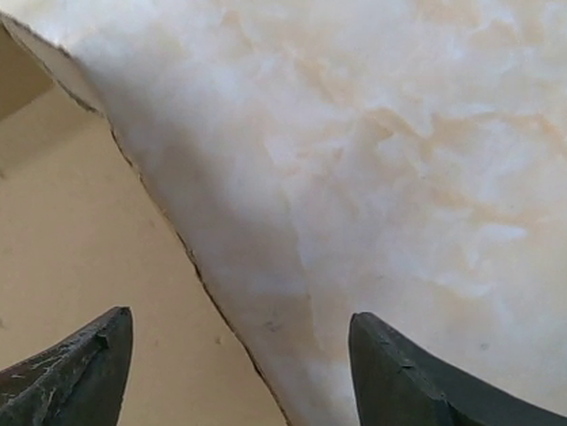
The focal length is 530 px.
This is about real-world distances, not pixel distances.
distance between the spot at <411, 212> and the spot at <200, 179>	8.9cm
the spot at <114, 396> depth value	12.4cm
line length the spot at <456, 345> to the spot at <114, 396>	15.3cm
